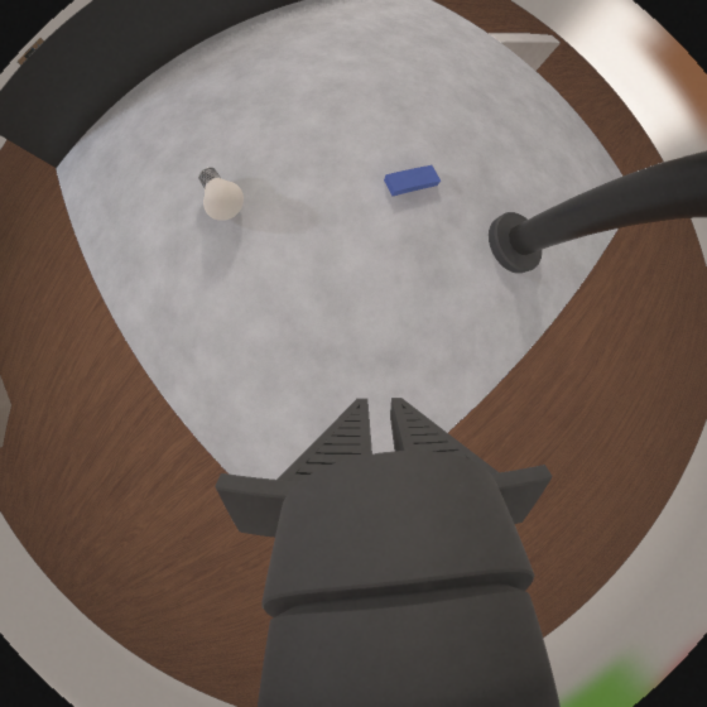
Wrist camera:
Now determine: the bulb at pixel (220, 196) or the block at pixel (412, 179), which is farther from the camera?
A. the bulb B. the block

B.

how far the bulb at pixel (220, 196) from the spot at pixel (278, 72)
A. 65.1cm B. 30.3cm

B.

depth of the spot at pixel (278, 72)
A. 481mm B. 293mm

B.

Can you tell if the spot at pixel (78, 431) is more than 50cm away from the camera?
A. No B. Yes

B.

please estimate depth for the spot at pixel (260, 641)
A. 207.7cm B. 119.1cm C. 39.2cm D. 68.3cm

B.

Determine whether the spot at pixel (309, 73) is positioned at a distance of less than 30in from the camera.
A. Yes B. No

A.

